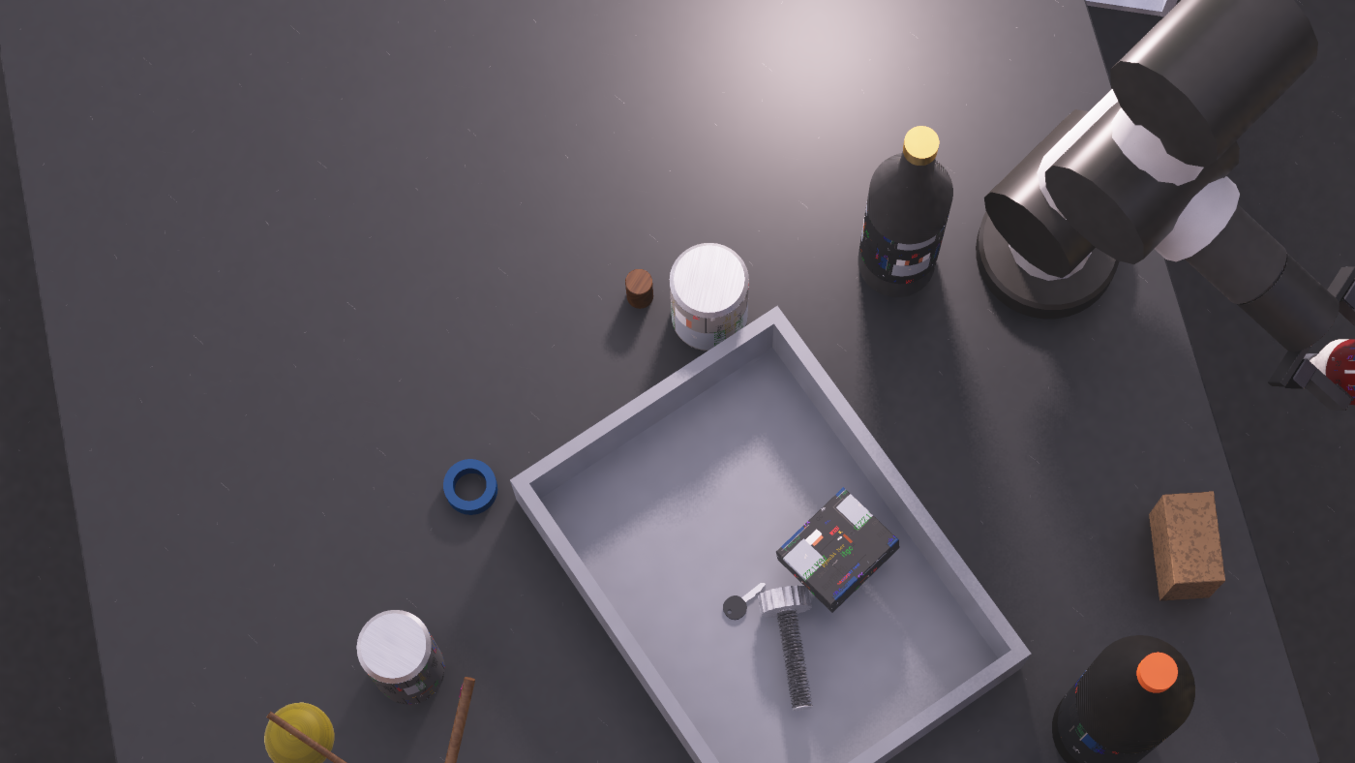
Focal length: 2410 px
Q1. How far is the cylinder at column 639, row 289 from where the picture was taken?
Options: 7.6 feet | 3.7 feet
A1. 7.6 feet

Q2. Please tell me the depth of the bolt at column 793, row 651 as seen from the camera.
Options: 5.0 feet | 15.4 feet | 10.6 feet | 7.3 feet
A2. 7.3 feet

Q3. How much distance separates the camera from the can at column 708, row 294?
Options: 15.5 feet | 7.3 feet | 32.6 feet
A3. 7.3 feet

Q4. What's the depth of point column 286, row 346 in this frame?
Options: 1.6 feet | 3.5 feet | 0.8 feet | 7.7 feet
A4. 7.7 feet

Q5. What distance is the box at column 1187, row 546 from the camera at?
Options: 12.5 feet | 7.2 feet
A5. 7.2 feet

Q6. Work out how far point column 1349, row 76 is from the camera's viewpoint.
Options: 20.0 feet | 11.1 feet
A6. 11.1 feet

